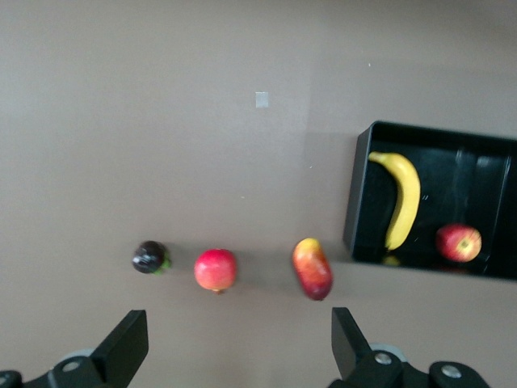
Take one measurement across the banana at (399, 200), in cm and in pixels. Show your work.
Actual size ≈ 16.1 cm
Edge pixels: (390, 152), (407, 236)
Apparent size = √((407 - 390)² + (236 - 152)²) = 86 px
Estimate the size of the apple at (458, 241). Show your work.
Actual size ≈ 7.1 cm
Edge pixels: (458, 223), (458, 261)
Apparent size = 261 - 223 = 38 px
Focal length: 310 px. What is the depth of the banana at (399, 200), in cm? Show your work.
Distance from the camera = focal length · actual size / apparent size = 310 · 16.1 / 86 = 58.0 cm
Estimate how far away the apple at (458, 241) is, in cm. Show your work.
Distance from the camera = focal length · actual size / apparent size = 310 · 7.1 / 38 = 57.9 cm
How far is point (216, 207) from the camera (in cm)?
62.4
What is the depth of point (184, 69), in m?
0.598
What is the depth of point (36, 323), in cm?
65.2
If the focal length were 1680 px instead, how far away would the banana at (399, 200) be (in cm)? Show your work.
Distance from the camera = focal length · actual size / apparent size = 1680 · 16.1 / 86 = 314.5 cm
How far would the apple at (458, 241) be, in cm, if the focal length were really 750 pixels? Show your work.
Distance from the camera = focal length · actual size / apparent size = 750 · 7.1 / 38 = 140.1 cm
